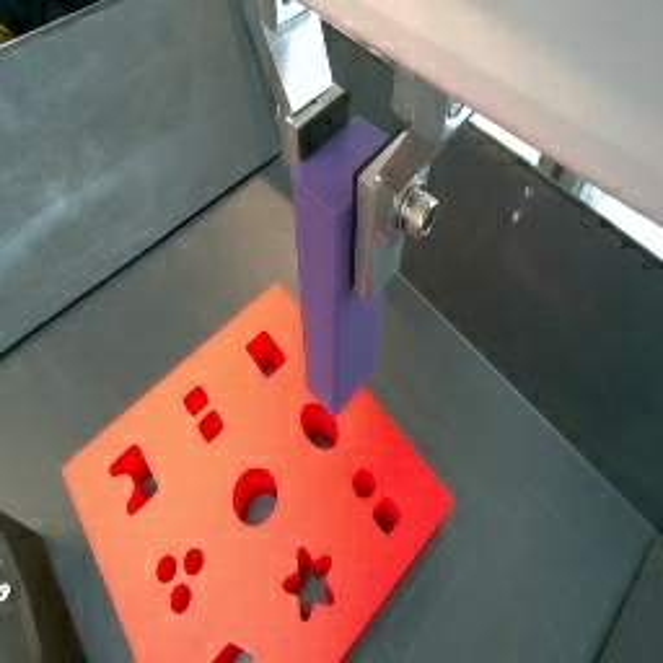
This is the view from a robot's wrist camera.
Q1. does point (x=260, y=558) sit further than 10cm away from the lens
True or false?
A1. True

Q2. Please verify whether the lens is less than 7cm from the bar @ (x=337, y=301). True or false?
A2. False

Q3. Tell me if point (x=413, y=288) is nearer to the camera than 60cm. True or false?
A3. True

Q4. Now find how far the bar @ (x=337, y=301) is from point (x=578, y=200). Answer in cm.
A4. About 24.5cm

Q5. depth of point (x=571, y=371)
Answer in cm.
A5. About 35.8cm

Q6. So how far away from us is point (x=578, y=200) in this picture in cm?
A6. About 29.8cm

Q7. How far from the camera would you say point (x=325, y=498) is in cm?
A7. About 31.8cm

